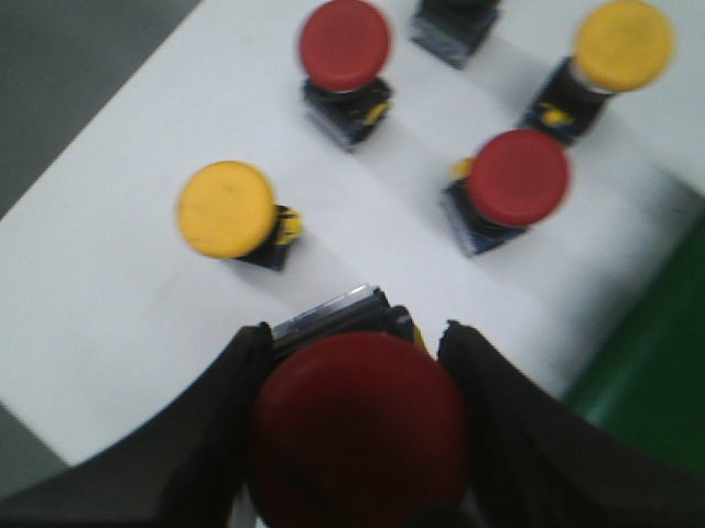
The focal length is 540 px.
Query: If pixel rows were numbered from the bottom of the photo upward, which of the yellow button at [226, 202] or the red button at [346, 35] would sit on a higher-numbered row?
Result: The red button.
Query: Which side of the red button at [346, 35] needs a block so the yellow button at [226, 202] can't slide sideways into it, right or left, from the camera's view?
Result: Left.
Query: Suppose the picture is reflected across a vertical line. Would the yellow button at [226, 202] then sit to the left or right of the red button at [346, 35]?
Result: Right.
Query: In a coordinate system for this image where y increases upward, would the yellow button at [226, 202] get a higher y value than the red button at [346, 35]?
Result: No.
